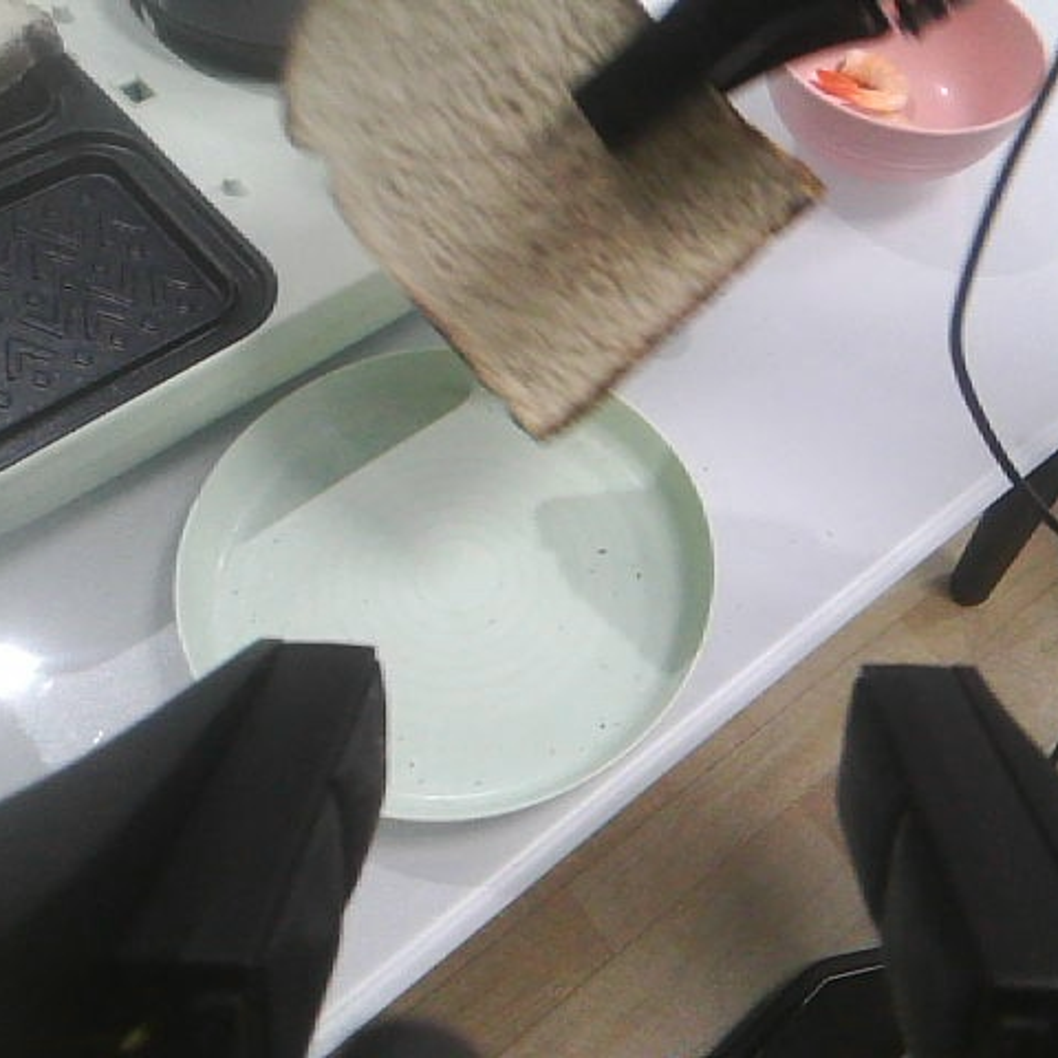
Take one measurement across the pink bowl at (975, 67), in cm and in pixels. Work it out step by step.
Real size ≈ 12.2 cm
Opposite edges: (798, 141), (1045, 58)
Size in the image = √((1045 - 798)² + (141 - 58)²) = 261 px
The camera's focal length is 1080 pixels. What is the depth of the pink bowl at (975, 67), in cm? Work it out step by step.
Depth = focal length × real size / size in the image = 1080 × 12.2 / 261 = 50.5 cm
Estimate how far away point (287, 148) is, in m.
0.421
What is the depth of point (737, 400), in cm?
45.5
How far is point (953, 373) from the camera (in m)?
0.474
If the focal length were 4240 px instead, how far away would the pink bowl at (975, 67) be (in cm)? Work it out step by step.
Depth = focal length × real size / size in the image = 4240 × 12.2 / 261 = 198.2 cm
